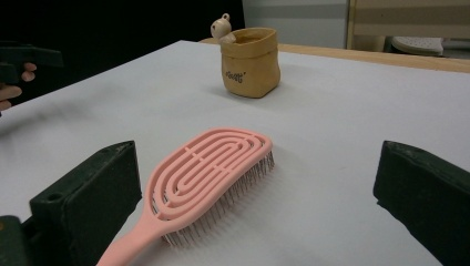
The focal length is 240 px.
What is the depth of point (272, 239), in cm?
16.4
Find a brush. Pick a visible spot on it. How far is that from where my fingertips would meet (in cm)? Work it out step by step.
Where the fingertips would meet: at (253, 146), depth ≈ 11.2 cm
Brush: at (201, 177), depth ≈ 18.0 cm
Forward = object depth − fingertip depth = 18.0 − 11.2 = 6.8 cm
Right of the fingertips ≈ -3.4 cm
Down from the fingertips ≈ 2.7 cm
Straight-line distance = √(forward² + right² + down²) = √(6.8² + (-3.4)² + 2.7²) = 8.1 cm
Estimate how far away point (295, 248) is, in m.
0.156
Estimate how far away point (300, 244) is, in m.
0.158
